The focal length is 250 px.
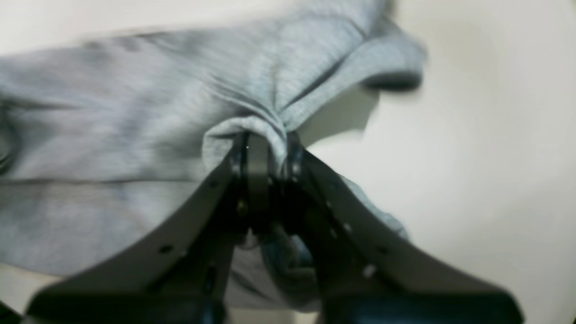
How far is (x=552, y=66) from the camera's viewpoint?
208 mm

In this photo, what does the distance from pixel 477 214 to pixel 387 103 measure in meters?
0.124

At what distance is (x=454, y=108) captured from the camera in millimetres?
205

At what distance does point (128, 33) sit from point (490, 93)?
0.975 feet

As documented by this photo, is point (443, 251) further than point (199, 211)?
Yes

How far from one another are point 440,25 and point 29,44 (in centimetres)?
32.6

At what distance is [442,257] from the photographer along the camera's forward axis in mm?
210

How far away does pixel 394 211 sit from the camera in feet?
0.677

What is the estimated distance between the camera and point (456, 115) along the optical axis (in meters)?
0.206

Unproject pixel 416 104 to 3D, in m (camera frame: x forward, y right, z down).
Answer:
(0.204, 0.107, -0.048)

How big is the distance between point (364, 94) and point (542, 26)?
16.5 centimetres

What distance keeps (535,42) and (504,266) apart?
0.195 meters

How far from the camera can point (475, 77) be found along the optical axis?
205mm

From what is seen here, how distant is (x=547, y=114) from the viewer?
0.689 ft

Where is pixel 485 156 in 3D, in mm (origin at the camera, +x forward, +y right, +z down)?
(209, 168, -5)

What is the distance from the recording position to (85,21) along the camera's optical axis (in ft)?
0.615

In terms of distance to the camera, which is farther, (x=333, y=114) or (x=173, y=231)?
(x=333, y=114)

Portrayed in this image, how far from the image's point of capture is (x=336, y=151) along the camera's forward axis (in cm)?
20.2

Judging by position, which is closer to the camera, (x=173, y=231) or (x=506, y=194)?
(x=173, y=231)

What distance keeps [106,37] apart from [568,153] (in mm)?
395

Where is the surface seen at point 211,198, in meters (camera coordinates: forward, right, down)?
(0.076, -0.024, 0.011)
